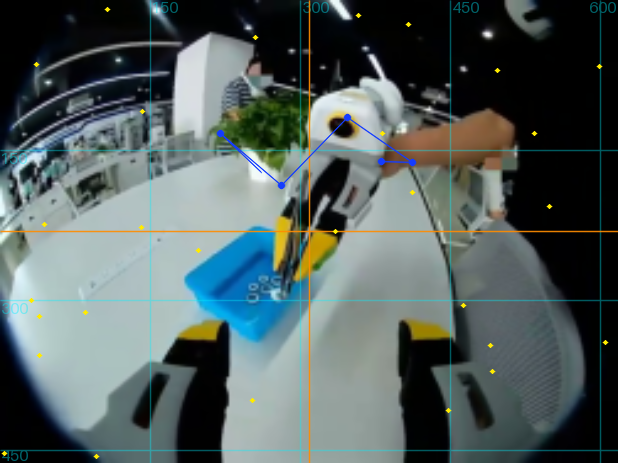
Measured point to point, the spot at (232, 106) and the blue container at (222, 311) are 1.450 m apart.
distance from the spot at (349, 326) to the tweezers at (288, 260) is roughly 0.148 m
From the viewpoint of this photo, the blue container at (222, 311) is 0.197 m away.
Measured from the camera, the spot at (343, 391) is 0.169 m away.
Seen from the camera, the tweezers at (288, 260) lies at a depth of 0.170 m.
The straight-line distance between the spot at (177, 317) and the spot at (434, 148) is 0.434 m.
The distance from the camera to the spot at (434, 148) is 0.233 m.
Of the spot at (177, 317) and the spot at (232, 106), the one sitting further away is the spot at (232, 106).
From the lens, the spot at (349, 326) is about 0.249 m away.
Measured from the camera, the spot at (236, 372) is 0.177 m away.
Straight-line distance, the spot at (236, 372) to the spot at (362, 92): 0.311 m.
